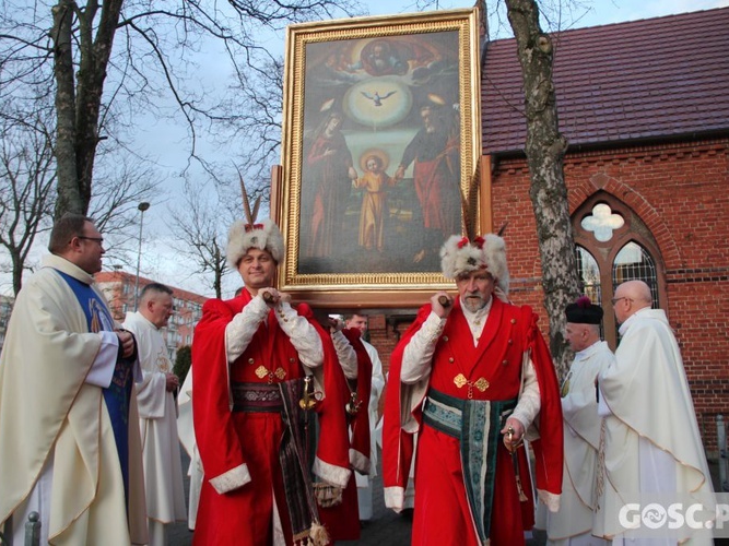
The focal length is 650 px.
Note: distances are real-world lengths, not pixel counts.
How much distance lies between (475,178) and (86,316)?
112 inches

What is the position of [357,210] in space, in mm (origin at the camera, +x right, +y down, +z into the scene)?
(-51, -486, 5012)

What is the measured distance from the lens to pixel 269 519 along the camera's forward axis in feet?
12.8

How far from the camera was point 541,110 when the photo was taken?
692cm

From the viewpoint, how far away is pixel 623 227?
44.1 feet

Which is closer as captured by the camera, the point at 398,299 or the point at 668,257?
the point at 398,299

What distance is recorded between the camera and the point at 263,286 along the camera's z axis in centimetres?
434

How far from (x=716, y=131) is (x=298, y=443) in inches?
470

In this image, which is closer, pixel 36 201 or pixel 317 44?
pixel 317 44

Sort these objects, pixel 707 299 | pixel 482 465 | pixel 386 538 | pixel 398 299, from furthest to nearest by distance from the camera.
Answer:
pixel 707 299 > pixel 386 538 > pixel 398 299 > pixel 482 465

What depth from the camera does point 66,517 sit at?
3.57m

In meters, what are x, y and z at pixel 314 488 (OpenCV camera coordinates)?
(-0.32, 1.36, 4.08)

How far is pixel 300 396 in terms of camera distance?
13.7 feet

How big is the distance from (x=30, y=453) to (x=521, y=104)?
13257mm

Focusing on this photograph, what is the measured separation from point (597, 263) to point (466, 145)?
9624 millimetres

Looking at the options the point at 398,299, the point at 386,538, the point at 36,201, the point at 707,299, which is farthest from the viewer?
the point at 36,201

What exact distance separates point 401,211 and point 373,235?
0.29 metres

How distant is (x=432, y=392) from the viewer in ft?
13.6

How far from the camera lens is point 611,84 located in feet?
48.4

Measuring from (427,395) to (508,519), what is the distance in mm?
868

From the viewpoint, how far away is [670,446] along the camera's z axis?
4.89 m

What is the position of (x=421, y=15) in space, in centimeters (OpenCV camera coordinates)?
(46, -207, 521)
